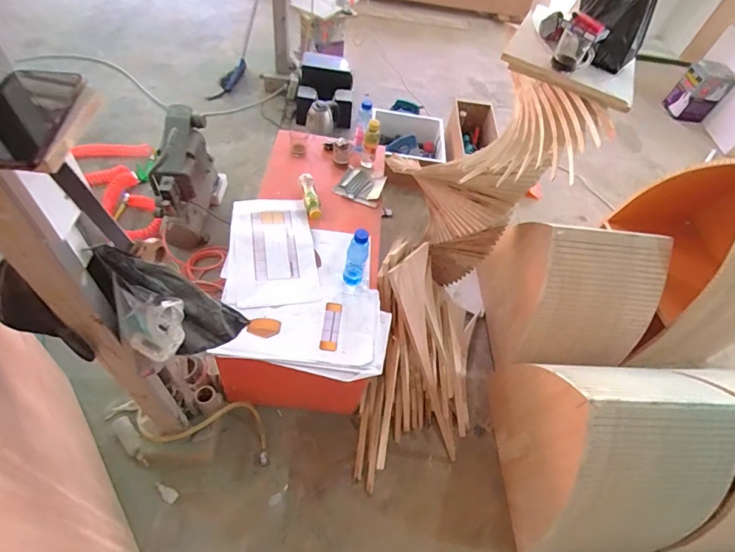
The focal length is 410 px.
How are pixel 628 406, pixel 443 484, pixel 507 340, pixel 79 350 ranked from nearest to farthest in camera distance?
pixel 79 350 < pixel 628 406 < pixel 443 484 < pixel 507 340

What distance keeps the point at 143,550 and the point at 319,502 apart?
515 mm

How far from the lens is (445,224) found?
1530mm

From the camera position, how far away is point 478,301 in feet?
6.34

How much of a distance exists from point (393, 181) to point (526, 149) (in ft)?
3.81

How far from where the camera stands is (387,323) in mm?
1249

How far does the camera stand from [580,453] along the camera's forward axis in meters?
1.05

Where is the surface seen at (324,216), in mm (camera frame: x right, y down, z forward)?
(-150, -207, 1444)

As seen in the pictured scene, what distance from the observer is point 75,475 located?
2.905 ft

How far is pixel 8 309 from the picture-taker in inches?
27.72

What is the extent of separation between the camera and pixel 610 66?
3.425 feet

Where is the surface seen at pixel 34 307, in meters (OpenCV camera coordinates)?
(-0.569, 0.054, 0.706)

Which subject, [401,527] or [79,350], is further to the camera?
[401,527]

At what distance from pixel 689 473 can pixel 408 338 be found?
33.12 inches

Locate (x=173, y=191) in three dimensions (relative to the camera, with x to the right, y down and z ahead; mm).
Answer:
(-735, -318, 1561)

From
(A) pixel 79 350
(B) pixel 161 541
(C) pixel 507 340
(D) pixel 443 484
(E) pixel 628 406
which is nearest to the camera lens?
(A) pixel 79 350

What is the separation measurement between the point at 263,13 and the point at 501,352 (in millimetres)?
2062

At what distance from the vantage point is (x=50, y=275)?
24.59 inches

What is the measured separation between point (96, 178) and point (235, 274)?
3.700 feet

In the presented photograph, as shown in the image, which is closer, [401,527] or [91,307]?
[91,307]

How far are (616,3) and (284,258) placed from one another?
109.7cm

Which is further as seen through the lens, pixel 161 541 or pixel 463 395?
pixel 463 395

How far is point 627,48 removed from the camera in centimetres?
101.9
